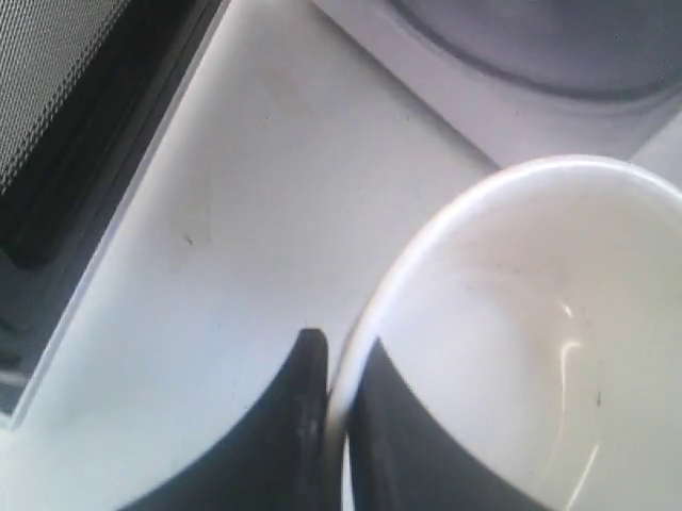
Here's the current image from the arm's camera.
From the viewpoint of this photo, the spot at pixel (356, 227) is 29.3 centimeters away.
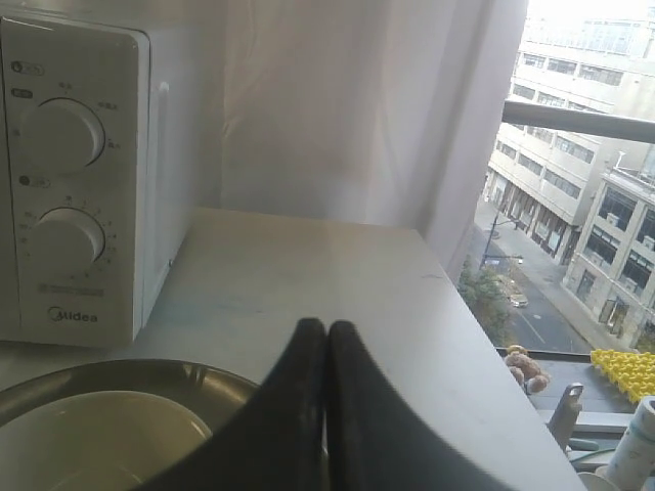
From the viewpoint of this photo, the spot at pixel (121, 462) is 27.8 centimeters away.
